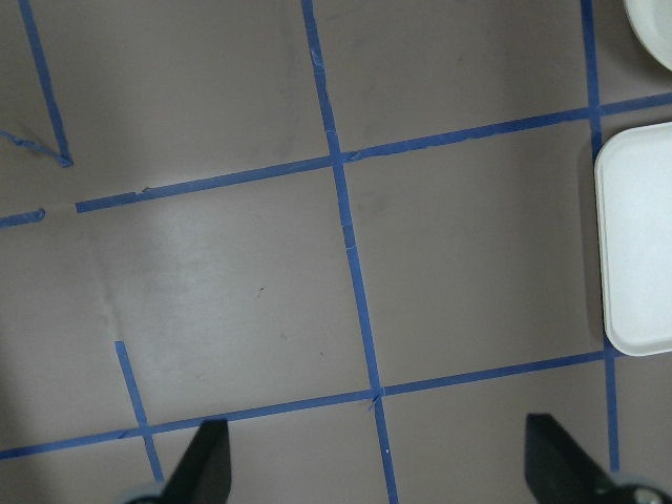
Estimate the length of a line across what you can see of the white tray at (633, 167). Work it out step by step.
Actual span ≈ 21.9 cm
Edge pixels: (633, 129), (633, 354)
Span in pixels = 354 − 129 = 225 px
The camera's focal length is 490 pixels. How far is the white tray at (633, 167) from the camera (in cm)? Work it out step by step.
Distance = focal length × actual span ÷ span in pixels = 490 × 21.9 ÷ 225 = 47.7 cm
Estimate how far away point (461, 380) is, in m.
0.499
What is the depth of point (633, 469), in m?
0.522
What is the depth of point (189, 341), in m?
0.489
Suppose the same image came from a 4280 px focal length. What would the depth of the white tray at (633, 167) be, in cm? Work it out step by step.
Distance = focal length × actual span ÷ span in pixels = 4280 × 21.9 ÷ 225 = 416.6 cm
